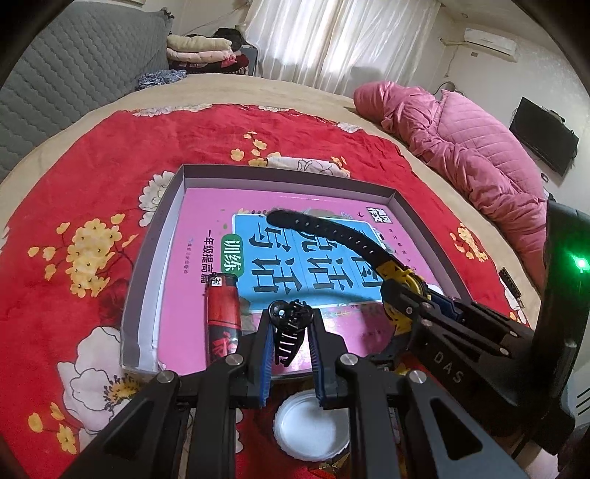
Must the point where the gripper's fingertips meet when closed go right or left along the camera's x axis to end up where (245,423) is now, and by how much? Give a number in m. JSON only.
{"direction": "left", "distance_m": 0.031}

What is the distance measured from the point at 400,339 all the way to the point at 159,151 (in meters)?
0.393

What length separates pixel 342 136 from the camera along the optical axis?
51.5 centimetres

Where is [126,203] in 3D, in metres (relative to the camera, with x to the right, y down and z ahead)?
(-0.185, -0.061, 0.197)

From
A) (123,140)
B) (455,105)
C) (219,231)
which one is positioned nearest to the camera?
(219,231)

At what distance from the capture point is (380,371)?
70 millimetres

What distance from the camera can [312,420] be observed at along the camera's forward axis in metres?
0.110

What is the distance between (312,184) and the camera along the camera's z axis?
28.0cm

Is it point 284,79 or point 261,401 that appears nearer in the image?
point 261,401

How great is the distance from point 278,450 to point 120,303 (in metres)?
0.155

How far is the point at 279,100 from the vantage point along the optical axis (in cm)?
72.1

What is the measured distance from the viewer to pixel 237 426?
0.114m

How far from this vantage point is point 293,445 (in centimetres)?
9.8

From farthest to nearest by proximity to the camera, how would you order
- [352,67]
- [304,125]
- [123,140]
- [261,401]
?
[352,67]
[304,125]
[123,140]
[261,401]

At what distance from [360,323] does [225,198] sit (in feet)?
0.629

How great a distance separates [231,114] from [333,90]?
2.506 metres

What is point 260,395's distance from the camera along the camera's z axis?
0.064 meters

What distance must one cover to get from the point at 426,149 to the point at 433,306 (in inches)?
30.12

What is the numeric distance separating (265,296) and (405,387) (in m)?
0.128

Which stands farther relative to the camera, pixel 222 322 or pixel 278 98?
pixel 278 98

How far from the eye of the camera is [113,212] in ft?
0.607

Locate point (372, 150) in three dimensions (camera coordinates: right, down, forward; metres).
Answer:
(0.195, -0.265, 0.486)

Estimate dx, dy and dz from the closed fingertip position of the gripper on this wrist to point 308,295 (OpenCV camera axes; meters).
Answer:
(0.013, -0.004, 0.052)

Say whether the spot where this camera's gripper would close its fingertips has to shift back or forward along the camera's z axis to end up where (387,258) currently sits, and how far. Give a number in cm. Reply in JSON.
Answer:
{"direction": "forward", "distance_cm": 3.6}

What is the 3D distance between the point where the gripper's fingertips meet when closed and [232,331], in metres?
0.041

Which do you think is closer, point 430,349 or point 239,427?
point 430,349

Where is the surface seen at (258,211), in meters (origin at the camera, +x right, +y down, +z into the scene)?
(-0.037, -0.051, 0.241)
